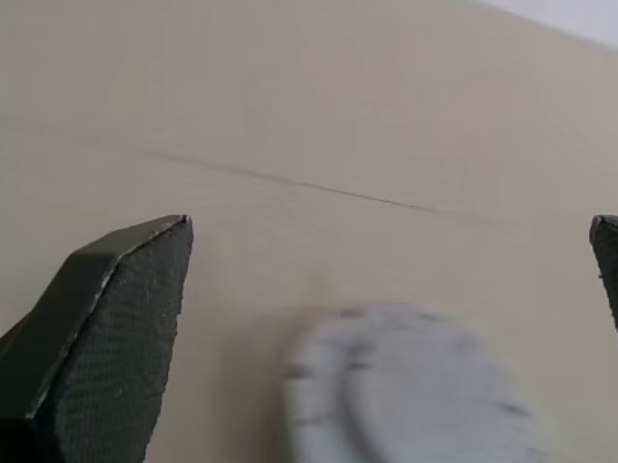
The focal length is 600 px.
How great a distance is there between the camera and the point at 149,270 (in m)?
0.084

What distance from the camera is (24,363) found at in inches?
2.48

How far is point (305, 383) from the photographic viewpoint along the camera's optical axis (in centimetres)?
16.7

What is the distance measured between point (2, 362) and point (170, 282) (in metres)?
0.033

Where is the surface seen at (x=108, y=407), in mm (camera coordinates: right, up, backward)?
(-23, -20, -71)

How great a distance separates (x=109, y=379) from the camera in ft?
0.234

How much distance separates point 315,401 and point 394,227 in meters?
0.144

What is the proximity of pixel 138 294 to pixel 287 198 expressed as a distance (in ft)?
0.684

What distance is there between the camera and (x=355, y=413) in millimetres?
161

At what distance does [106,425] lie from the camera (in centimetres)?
7.1

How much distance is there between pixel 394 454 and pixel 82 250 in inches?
4.21

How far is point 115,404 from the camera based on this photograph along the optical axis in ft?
0.239

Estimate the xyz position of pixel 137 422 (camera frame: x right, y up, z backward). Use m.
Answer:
(-0.022, -0.025, -0.080)

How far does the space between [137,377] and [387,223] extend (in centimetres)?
22.4

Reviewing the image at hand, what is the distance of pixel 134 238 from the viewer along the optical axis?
85 millimetres

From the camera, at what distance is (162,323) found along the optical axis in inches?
3.59

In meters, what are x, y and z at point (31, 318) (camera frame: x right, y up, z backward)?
(-0.031, -0.010, -0.068)
